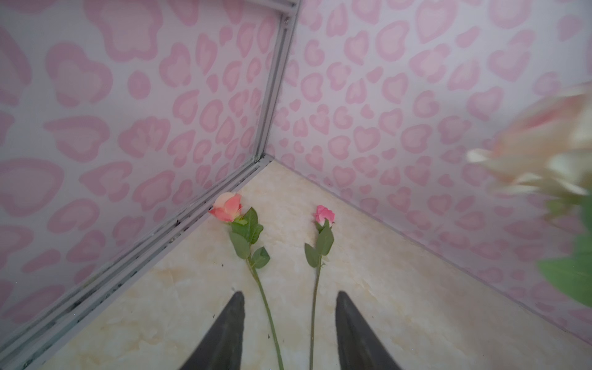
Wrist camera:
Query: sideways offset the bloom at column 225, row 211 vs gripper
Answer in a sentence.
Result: With respect to the gripper tips, the lateral displacement of the bloom at column 225, row 211 is 13.6 cm to the left.
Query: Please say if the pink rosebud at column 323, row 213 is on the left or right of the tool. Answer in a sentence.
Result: For alignment with the pink rosebud at column 323, row 213, the direction of travel is right.
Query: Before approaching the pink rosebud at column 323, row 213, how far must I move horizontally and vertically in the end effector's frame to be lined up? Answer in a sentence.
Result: The in-plane displacement from the gripper axis to the pink rosebud at column 323, row 213 amounts to 8.8 cm to the right and 21.5 cm down.
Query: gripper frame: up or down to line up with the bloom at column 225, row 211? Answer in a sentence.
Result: For pointing at the bloom at column 225, row 211, the required vertical shift in gripper coordinates is down.
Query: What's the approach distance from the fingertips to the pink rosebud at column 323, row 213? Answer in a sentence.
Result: The approach depth from the fingertips to the pink rosebud at column 323, row 213 is about 38.0 cm.
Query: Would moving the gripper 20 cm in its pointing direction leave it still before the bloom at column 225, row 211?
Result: Yes
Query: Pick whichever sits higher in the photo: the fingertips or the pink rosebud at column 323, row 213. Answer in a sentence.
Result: In the photo, the pink rosebud at column 323, row 213 appears higher than the fingertips.
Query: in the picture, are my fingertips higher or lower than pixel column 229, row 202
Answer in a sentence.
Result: In the picture, the fingertips appear lower than pixel column 229, row 202.
